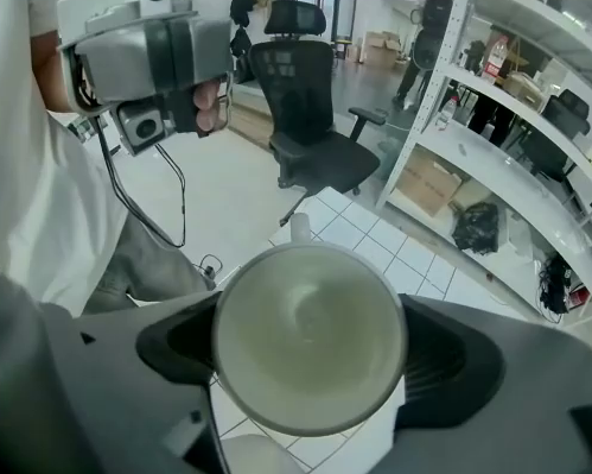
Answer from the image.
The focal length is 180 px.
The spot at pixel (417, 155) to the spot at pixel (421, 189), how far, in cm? 24.5
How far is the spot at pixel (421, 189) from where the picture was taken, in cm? 99.2
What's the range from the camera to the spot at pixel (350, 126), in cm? 145.9
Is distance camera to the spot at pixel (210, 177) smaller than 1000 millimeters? No
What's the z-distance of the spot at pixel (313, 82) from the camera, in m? 0.781
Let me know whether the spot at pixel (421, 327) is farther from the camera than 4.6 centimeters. Yes
